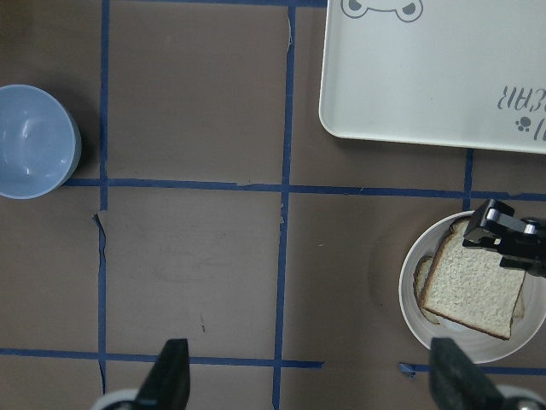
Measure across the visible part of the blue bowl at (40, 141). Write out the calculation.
Actual span ≈ 12.6 cm
Opposite edges: (40, 90), (40, 195)
Span in the image = 195 - 90 = 105 px
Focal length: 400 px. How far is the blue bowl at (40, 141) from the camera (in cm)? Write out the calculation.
Distance from the camera = focal length × actual span / span in the image = 400 × 12.6 / 105 = 48.0 cm
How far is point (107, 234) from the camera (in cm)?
52.7
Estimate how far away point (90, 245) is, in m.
0.528
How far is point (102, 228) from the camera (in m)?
0.526
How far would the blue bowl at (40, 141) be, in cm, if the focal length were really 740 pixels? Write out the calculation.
Distance from the camera = focal length × actual span / span in the image = 740 × 12.6 / 105 = 88.8 cm
